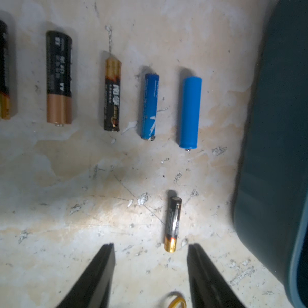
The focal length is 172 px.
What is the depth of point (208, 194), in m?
0.156
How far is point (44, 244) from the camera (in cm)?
12.4
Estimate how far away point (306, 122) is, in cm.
9.7
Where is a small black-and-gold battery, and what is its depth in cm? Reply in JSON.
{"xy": [172, 222], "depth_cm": 14.0}
